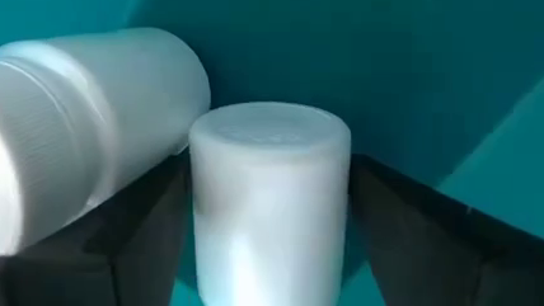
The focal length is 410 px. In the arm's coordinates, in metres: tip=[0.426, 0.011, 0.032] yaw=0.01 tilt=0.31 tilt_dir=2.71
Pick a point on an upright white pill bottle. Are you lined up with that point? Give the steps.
Upright white pill bottle: pixel (270, 188)
Spot straight below the gripper: (270, 173)
Gap right in the image: about 0.004 m
Gap up in the image: about 0.006 m (as if seen from straight overhead; perspective puts the point's pixel below the landing spot)
Image right, in the arm's axes = (cos(yaw), sin(yaw)) = (cos(0.01), sin(0.01)) = (1.000, 0.010)
Image up, in the arm's axes = (-sin(yaw), cos(yaw)) = (-0.010, 1.000)
Move = gap right * image right + gap up * image up = 0.004 * (1.000, 0.010) + 0.006 * (-0.010, 1.000) = (0.004, 0.006) m
Target = tip + move = (0.426, 0.011) + (0.004, 0.006) = (0.430, 0.017) m
Distance to move = sqrt(0.004^2 + 0.006^2) = 0.007 m
Lined up (within 0.02 m)? 0.007 < 0.02, so yes
